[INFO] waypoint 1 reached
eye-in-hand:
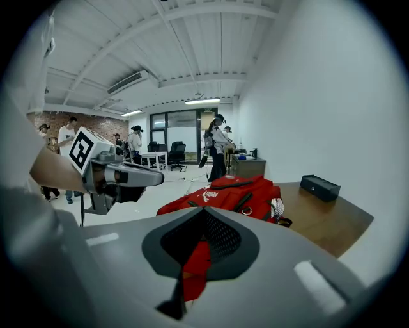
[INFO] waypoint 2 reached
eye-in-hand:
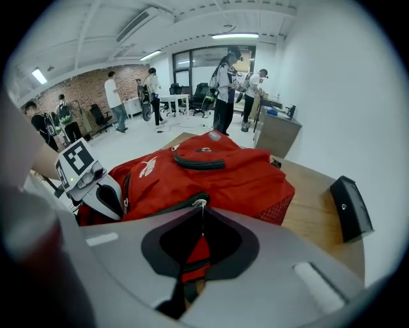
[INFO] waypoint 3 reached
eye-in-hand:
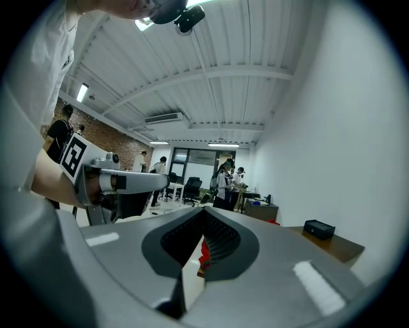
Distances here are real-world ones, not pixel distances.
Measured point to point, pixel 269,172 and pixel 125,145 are 6.02 m apart.
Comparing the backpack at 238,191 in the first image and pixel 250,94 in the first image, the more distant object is pixel 250,94 in the first image.
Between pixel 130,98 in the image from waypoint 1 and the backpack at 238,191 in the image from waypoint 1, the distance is 4.45 m.
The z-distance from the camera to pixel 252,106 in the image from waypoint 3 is 2.02 m.
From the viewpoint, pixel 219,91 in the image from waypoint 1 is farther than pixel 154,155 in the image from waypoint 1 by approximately 0.40 m.
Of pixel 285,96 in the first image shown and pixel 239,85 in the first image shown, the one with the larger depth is pixel 239,85 in the first image shown.
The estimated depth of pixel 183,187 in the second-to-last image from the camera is 0.12 m.
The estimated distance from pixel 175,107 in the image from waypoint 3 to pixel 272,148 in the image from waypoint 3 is 2.78 m.
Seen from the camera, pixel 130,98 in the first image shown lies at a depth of 2.68 m.
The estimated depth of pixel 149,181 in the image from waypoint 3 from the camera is 0.12 m.
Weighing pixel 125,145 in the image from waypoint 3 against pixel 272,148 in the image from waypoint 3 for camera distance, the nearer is pixel 272,148 in the image from waypoint 3.
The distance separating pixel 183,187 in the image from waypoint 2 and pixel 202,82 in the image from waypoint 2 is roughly 4.72 m.
